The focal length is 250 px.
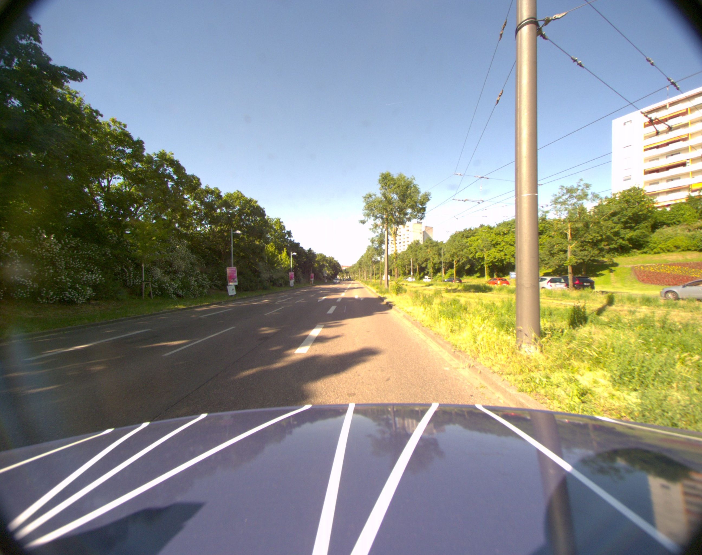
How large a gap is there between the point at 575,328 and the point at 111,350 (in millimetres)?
12524

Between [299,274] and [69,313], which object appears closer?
[69,313]

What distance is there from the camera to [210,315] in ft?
41.6

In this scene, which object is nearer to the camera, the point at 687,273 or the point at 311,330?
the point at 311,330

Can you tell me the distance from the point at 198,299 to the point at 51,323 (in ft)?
29.7

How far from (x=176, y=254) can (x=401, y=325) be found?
20.9 metres

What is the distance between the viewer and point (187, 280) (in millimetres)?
21964

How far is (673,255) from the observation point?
102 ft

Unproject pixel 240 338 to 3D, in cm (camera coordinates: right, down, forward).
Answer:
(-335, 173, 737)

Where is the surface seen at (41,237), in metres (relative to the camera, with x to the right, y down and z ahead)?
(-16.35, -2.23, 12.96)

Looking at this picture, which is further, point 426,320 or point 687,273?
point 687,273

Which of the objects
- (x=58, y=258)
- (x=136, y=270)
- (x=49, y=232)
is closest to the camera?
(x=58, y=258)

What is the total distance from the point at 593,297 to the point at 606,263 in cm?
3194

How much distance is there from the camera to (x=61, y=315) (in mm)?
11186

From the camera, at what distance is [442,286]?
30417 mm

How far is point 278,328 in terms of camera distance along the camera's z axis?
28.6 ft

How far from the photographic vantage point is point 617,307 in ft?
37.5

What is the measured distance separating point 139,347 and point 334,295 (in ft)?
57.7

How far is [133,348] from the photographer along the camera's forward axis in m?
6.60

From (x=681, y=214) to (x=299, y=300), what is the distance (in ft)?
176

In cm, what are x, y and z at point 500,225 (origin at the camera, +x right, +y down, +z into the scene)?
(3442, -1264, 5739)

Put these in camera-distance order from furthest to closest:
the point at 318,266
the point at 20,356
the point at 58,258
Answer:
1. the point at 318,266
2. the point at 58,258
3. the point at 20,356

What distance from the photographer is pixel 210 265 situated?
1195 inches
